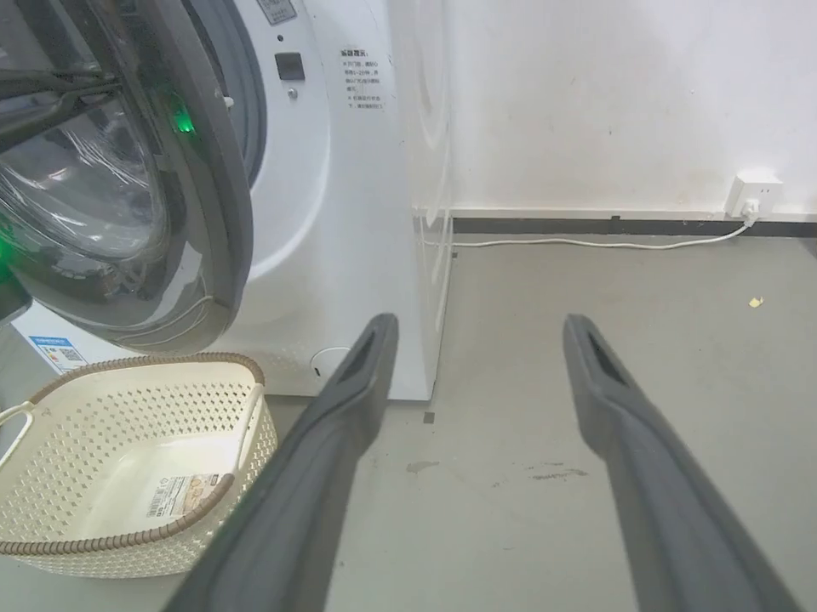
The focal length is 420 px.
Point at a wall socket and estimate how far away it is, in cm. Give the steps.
Pixel: (756, 185)
Endpoints: (730, 193), (782, 194)
Size in pixels = sqrt((782 - 730)**2 + (194 - 193)**2) = 52 px
Real size ~ 11.3 cm
Distance from the camera = focal length * real size / size in pixels = 420 * 11.3 / 52 = 91.3 cm
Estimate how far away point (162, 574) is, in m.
0.459
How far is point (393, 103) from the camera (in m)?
0.358
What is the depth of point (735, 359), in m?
0.722
